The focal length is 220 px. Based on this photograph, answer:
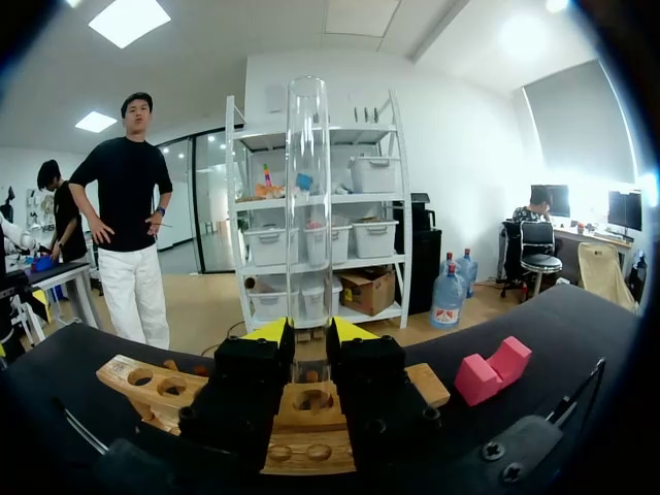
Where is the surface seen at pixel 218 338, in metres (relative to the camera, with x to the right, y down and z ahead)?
(-0.796, 0.796, 1.503)

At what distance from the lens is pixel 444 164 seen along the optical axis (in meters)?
1.745

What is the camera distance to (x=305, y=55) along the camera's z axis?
1.547 meters

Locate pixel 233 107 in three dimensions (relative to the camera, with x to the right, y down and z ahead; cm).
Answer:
(-56.4, -89.9, 120.3)

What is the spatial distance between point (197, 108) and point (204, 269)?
2.632 metres

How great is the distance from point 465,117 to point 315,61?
1.639 m

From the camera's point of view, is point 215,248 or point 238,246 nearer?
point 238,246

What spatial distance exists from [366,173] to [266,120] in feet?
3.458

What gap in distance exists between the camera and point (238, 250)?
131.1 centimetres

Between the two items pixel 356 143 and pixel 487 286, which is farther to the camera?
pixel 487 286

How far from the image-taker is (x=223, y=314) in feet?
6.319

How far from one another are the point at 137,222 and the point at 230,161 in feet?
2.202

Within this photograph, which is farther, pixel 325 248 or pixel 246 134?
pixel 246 134

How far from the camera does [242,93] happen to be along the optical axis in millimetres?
2382

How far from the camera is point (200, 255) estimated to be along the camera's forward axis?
125.09 inches

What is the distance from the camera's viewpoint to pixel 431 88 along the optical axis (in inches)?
62.65

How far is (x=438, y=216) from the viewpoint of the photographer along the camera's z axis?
1842mm

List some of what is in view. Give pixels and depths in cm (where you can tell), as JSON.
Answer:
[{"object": "wooden rack", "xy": [307, 414], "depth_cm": 8.6}, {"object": "clear glass test tube", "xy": [307, 197]}, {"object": "pink block", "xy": [491, 374]}]
